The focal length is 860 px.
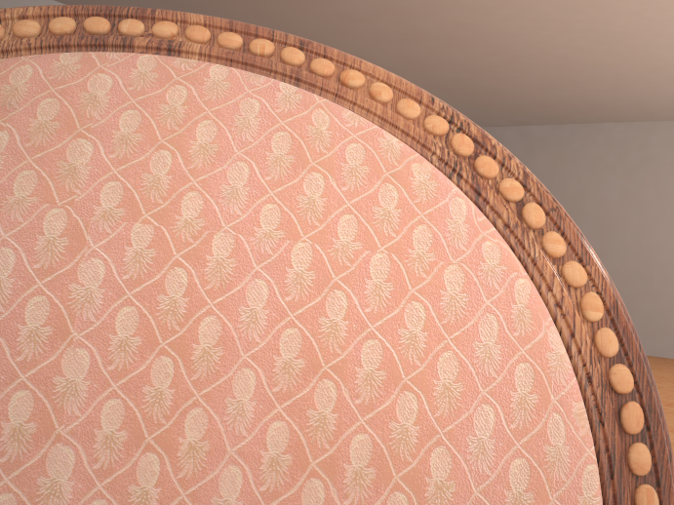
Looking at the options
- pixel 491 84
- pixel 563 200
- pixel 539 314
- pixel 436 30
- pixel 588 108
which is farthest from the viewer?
pixel 563 200

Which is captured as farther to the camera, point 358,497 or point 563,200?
point 563,200

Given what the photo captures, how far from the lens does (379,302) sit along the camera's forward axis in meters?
0.28

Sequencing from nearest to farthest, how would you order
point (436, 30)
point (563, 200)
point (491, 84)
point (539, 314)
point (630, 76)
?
point (539, 314) → point (436, 30) → point (630, 76) → point (491, 84) → point (563, 200)

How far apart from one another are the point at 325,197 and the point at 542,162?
16135 millimetres

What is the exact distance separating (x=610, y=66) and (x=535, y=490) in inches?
476

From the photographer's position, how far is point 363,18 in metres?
10.6

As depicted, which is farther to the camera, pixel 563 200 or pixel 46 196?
pixel 563 200

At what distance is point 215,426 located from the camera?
0.28m

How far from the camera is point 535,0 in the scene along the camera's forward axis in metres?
9.26

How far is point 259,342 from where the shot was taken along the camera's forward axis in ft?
0.91

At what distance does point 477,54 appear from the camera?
38.2ft

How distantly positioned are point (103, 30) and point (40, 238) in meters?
0.10

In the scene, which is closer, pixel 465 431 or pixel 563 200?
pixel 465 431

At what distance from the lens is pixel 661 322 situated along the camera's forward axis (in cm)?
1416

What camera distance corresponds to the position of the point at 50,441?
0.27 metres

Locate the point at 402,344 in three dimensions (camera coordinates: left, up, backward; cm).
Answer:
(-2, -3, -28)

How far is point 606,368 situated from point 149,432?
16cm

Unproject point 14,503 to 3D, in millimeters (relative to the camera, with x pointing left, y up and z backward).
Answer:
(98, -76, -269)

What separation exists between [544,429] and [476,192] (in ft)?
0.29

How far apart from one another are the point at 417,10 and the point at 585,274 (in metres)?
10.2

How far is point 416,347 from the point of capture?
280 millimetres

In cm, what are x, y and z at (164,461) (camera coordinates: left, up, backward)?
(5, -7, -28)
